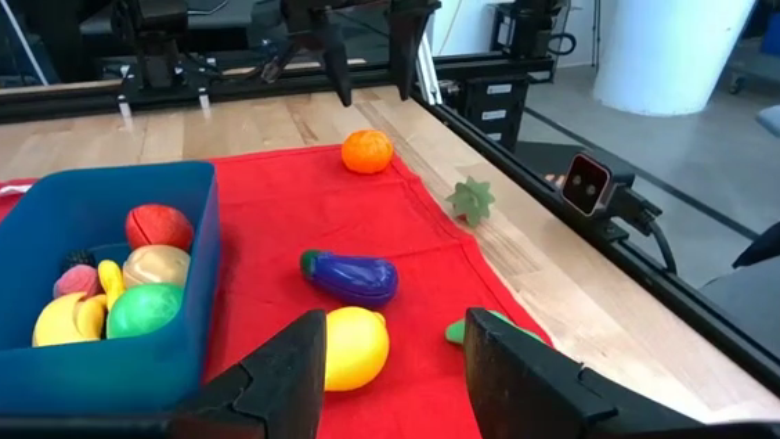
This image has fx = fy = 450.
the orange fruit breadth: 2 in
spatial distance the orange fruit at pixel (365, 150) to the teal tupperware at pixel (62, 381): 13 in
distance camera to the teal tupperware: 8 in
